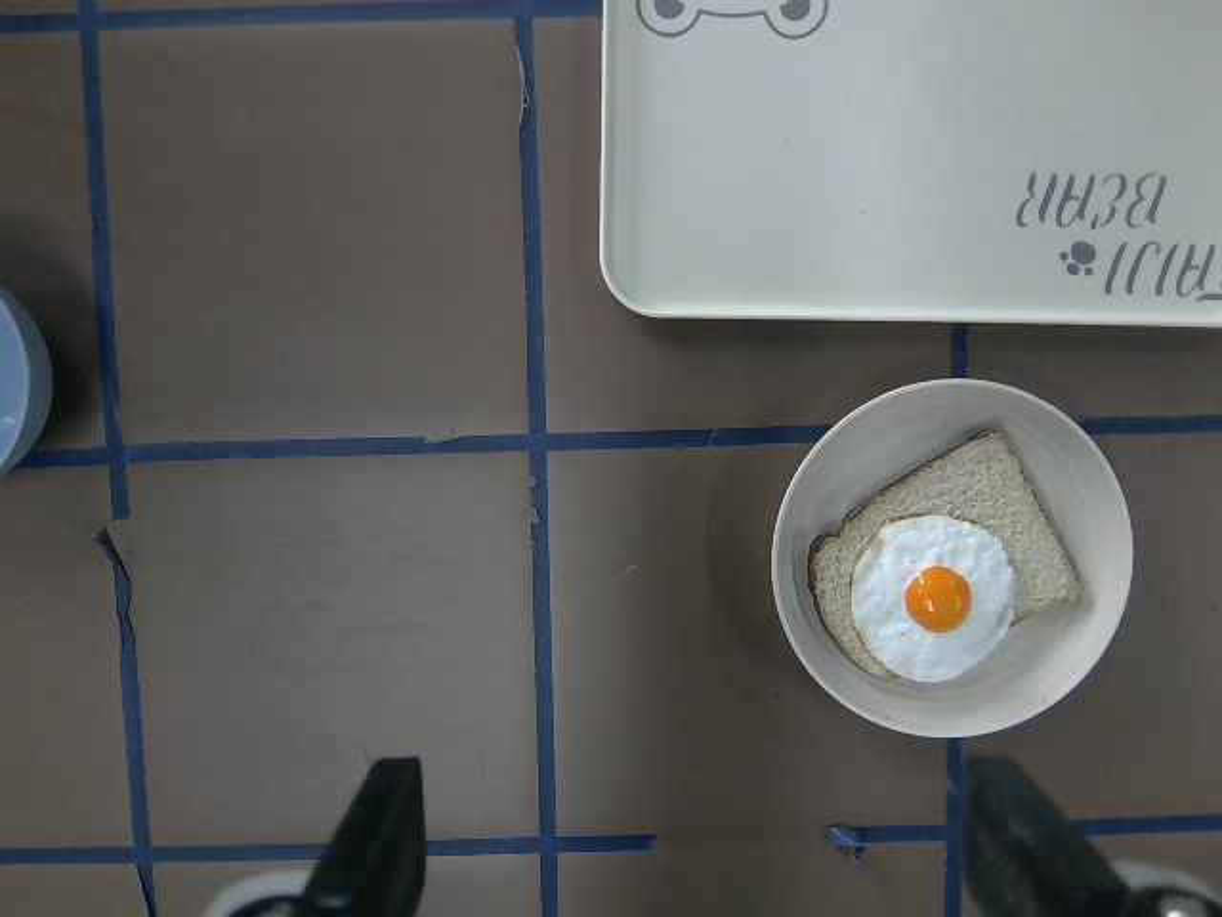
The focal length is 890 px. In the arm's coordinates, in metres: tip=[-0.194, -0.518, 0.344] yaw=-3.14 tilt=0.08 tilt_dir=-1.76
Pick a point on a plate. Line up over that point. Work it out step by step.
Plate: pixel (1041, 684)
Where the gripper would land: (634, 542)
Gap right in the image ≈ 0.226 m
Gap up in the image ≈ -0.082 m
Image right, in the arm's axes = (cos(yaw), sin(yaw)) = (cos(-3.14), sin(-3.14)) = (-1.000, -0.002)
Image up, in the arm's axes = (-sin(yaw), cos(yaw)) = (0.002, -1.000)
Move = gap right × image right + gap up × image up = 0.226 × (-1.000, -0.002) + (-0.082) × (0.002, -1.000) = (-0.226, 0.082) m
Target = tip + move = (-0.194, -0.518) + (-0.226, 0.082) = (-0.420, -0.436) m
Distance to move = √((-0.226)² + 0.082²) = 0.240 m
Lined up before moving (within 0.02 m)? 0.240 ≥ 0.02, so no
